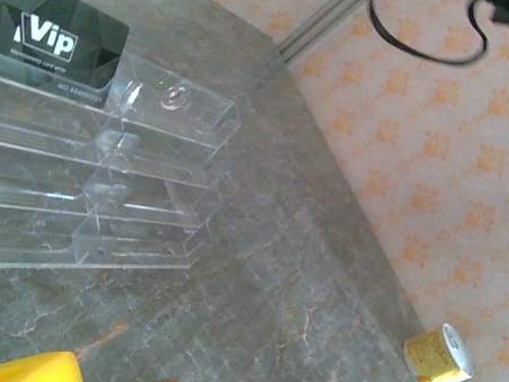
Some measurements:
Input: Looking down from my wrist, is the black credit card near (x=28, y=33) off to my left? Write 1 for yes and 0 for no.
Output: 1
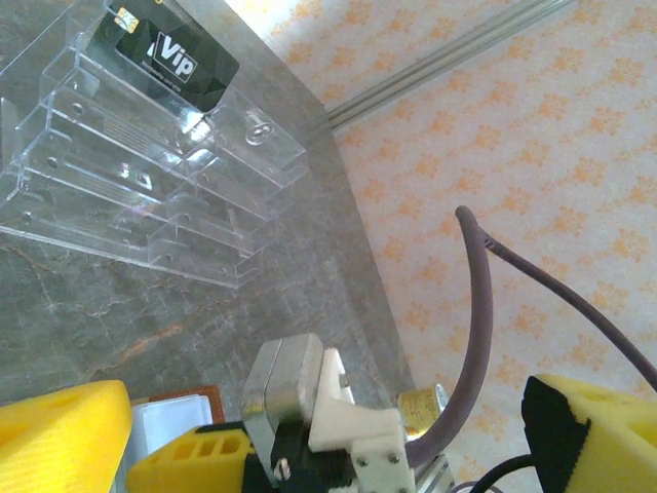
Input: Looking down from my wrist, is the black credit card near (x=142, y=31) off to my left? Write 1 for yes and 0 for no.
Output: 1
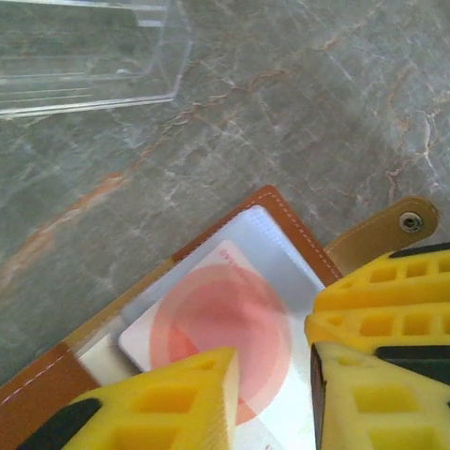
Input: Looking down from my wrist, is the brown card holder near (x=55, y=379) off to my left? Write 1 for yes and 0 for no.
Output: 1
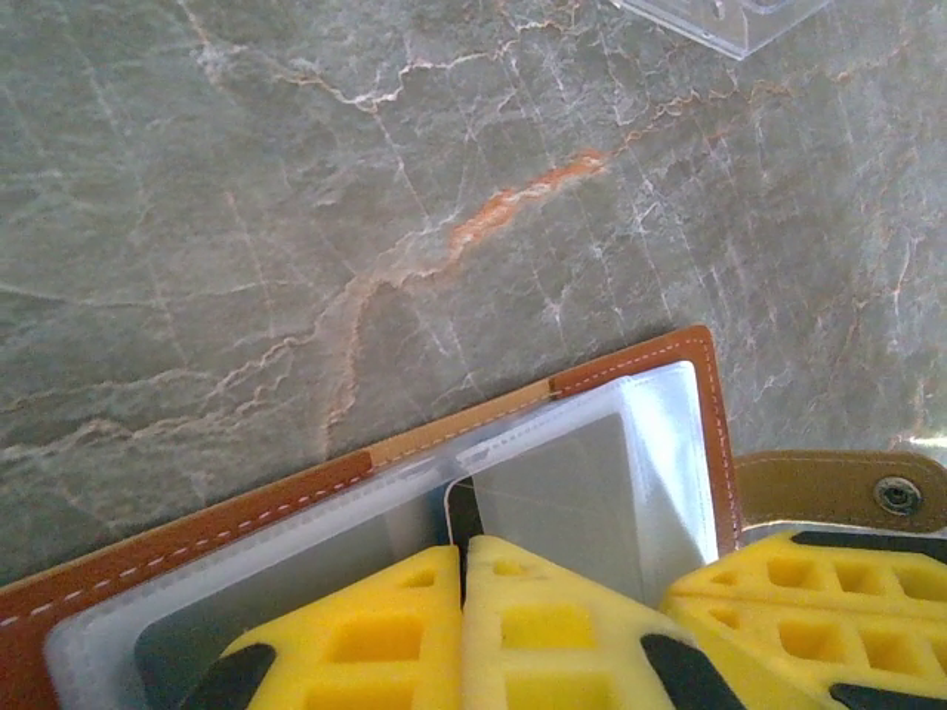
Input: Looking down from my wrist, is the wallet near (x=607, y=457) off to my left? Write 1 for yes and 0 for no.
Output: 0
